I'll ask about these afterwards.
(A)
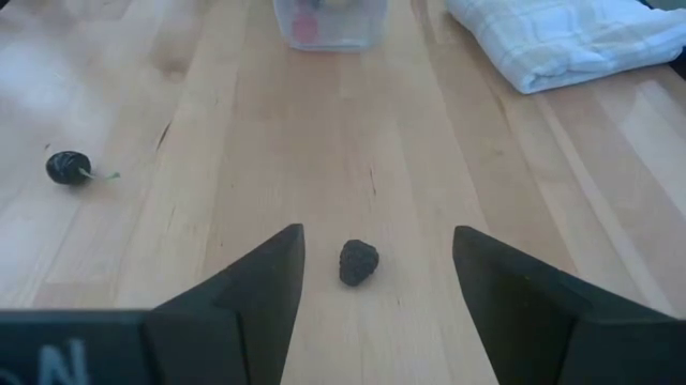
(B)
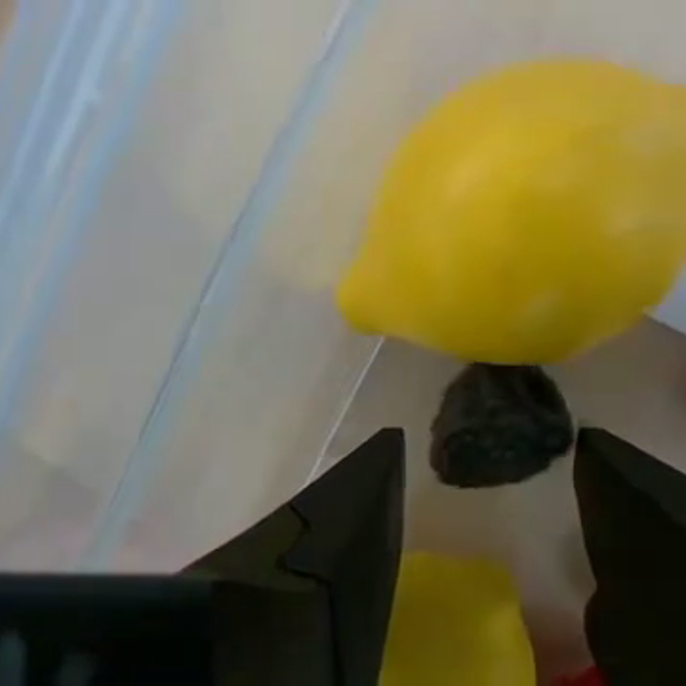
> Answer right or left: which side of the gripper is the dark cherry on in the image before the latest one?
left
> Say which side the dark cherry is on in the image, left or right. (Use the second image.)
right
